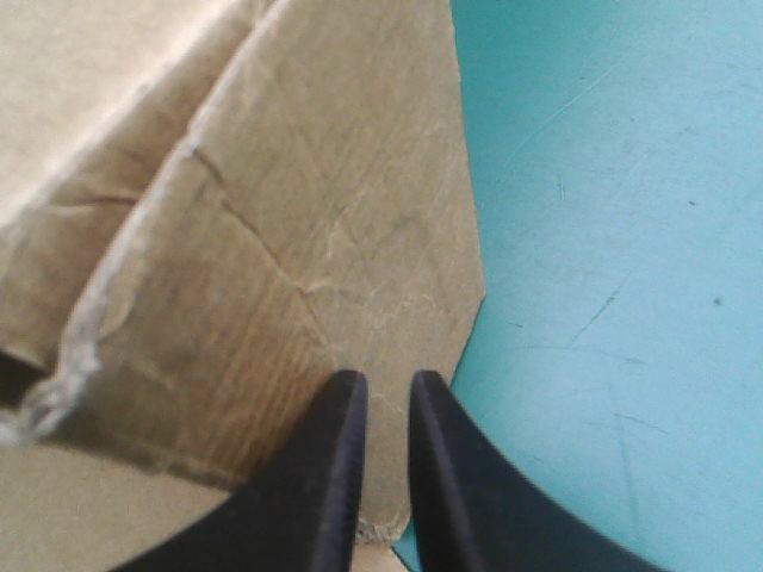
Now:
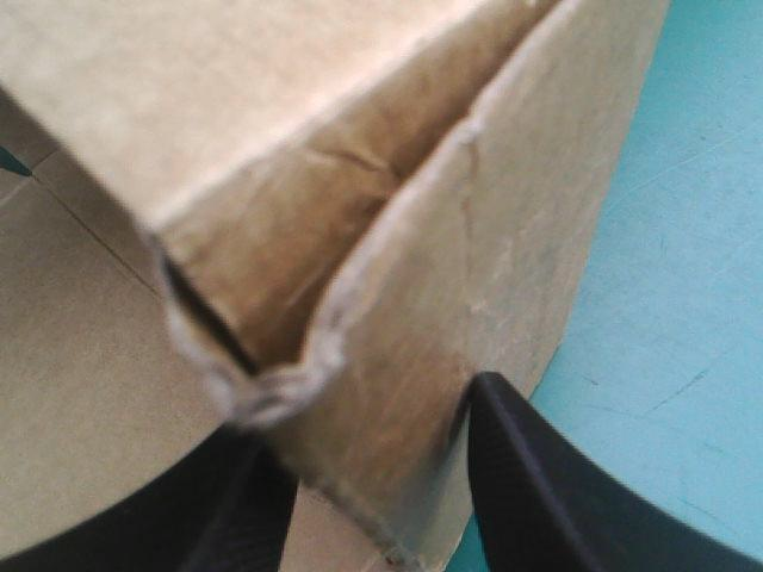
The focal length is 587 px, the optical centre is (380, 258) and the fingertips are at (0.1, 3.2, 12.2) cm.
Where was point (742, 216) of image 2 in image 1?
[627, 143]
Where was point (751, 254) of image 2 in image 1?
[641, 176]
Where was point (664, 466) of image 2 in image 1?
[593, 387]
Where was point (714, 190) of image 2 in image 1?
[599, 124]
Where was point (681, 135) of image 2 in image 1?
[561, 79]
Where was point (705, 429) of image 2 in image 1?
[624, 346]
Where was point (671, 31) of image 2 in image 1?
out of view
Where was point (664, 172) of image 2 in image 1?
[552, 116]
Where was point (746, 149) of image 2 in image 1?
[622, 80]
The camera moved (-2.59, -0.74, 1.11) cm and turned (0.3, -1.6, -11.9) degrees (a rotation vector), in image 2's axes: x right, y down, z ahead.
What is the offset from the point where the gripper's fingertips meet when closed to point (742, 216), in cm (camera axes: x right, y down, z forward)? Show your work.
Match in image 1: (627, 143)
Lens distortion: small
Corrected for the turn = (627, 143) rotated by (-0.3, 1.6, 11.9) degrees = (665, 200)
Shift in x = 665 − 742 = -77 px
Pixels from centre = 665 − 380 = 285 px
Depth = (focal length × move right − pixels from centre × move ahead) / shift = (587 × (-2.59) − 285 × 1.11) / (-77) = (-1520.33 − 316.35) / (-77) = -1836.68 / (-77) = 23.9 cm
Right of the camera ≈ 14.5 cm
Down from the camera ≈ -1.7 cm
From the fingertips = (right, down, depth) − fingertips = (14.5, -1.7, 23.9) − (0.1, 3.2, 12.2) = (14.4, -4.9, 11.7) cm
Between the fingers? no
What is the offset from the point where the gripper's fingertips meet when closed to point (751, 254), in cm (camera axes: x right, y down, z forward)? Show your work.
Match in image 1: (641, 176)
Lens distortion: small
Corrected for the turn = (641, 176) rotated by (-0.3, 1.6, 11.9) degrees = (672, 236)
Shift in x = 672 − 751 = -79 px
Pixels from centre = 672 − 380 = 292 px
Depth = (focal length × move right − pixels from centre × move ahead) / shift = (587 × (-2.59) − 292 × 1.11) / (-79) = (-1520.33 − 324.12) / (-79) = -1844.45 / (-79) = 23.3 cm
Right of the camera ≈ 14.5 cm
Down from the camera ≈ -0.2 cm
From the fingertips = (right, down, depth) − fingertips = (14.5, -0.2, 23.3) − (0.1, 3.2, 12.2) = (14.4, -3.4, 11.1) cm
Between the fingers? no
